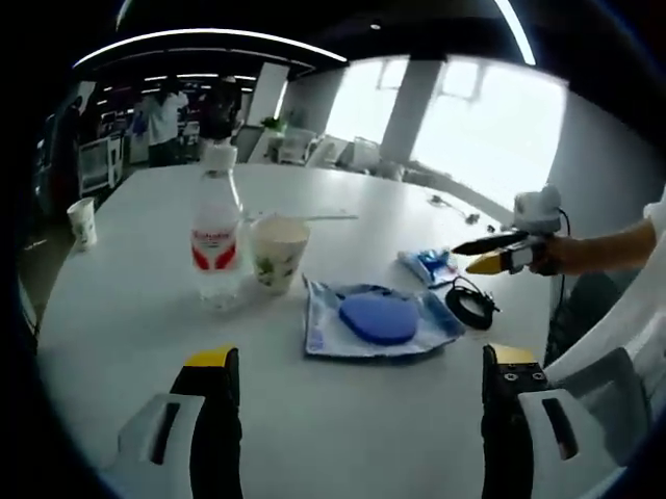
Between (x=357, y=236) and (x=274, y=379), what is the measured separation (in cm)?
36.3

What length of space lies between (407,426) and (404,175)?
240.9 cm

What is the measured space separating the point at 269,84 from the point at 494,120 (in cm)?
495.2

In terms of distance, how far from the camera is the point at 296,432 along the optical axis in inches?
5.31

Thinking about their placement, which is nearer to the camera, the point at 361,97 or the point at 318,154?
the point at 318,154

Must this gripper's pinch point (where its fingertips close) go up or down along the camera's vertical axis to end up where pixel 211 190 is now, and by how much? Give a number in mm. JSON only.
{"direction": "up", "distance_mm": 106}

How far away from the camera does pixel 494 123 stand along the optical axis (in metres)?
1.779

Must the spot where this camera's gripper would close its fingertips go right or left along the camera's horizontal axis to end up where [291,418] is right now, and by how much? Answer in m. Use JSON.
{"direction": "left", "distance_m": 0.050}

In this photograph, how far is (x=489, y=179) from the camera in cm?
200.5

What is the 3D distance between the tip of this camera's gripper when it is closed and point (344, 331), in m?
0.127

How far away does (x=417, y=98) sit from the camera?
240.6 centimetres

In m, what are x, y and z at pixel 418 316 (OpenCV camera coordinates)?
(0.092, 0.085, 0.297)

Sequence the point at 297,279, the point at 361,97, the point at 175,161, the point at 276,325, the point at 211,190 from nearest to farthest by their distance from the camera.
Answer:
the point at 211,190
the point at 276,325
the point at 297,279
the point at 175,161
the point at 361,97

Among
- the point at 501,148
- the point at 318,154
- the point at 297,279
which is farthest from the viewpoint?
the point at 501,148

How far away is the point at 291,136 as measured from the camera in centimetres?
277.8

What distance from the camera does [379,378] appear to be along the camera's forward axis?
0.206 metres

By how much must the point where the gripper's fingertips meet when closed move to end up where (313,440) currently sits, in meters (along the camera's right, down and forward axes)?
(-0.031, 0.102, 0.009)

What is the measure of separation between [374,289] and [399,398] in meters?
0.170

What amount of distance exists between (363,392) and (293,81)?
6.863 m

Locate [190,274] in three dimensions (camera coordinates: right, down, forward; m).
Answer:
(-0.224, 0.025, 0.243)

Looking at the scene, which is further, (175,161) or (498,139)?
(175,161)

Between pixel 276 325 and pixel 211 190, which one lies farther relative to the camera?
pixel 276 325

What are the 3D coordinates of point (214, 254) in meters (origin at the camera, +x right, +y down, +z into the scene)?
(-0.127, -0.002, 0.173)

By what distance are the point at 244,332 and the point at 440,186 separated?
8.884 ft

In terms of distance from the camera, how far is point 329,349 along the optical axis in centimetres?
21.7

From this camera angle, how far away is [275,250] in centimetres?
23.1

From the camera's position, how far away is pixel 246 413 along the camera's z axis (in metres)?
0.135
